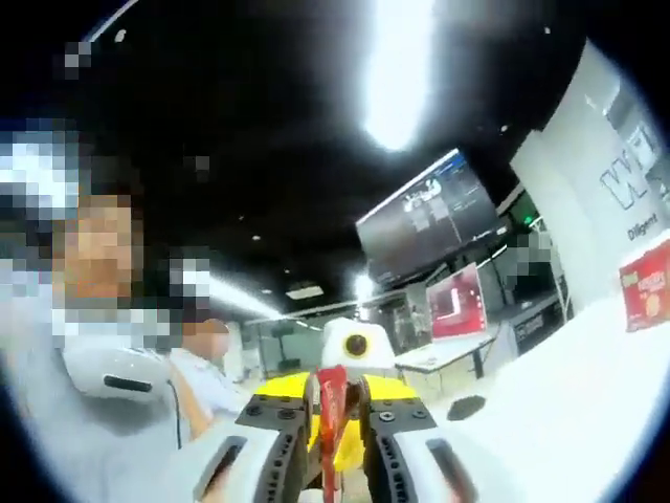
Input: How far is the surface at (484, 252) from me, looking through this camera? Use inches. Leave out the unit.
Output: 156.1
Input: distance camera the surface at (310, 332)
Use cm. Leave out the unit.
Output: 493.4
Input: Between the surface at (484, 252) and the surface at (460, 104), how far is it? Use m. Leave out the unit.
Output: 3.409
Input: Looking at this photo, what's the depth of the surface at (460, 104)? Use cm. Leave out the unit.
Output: 144.0
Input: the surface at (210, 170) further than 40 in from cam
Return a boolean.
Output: True
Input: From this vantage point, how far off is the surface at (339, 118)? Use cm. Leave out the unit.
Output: 163.9
